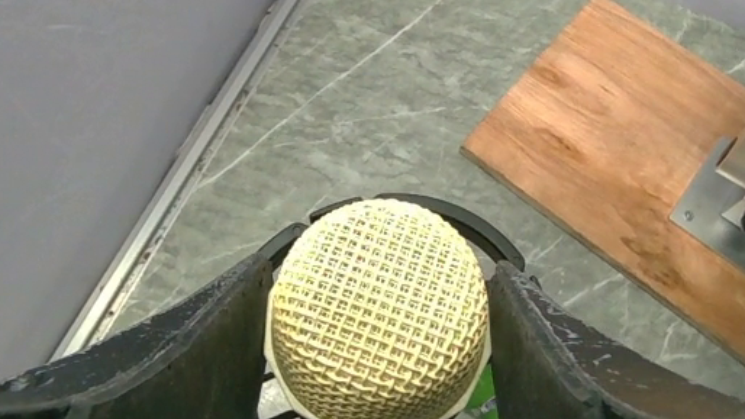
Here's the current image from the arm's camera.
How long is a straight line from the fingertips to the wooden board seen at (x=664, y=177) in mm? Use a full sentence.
The straight-line distance between the gripper tips and the wooden board seen at (x=664, y=177) is 442 mm.
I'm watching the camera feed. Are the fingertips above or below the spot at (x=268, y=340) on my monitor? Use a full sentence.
In the picture, the fingertips are above the spot at (x=268, y=340).
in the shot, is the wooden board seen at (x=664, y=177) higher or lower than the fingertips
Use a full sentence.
The wooden board seen at (x=664, y=177) is higher in the shot.
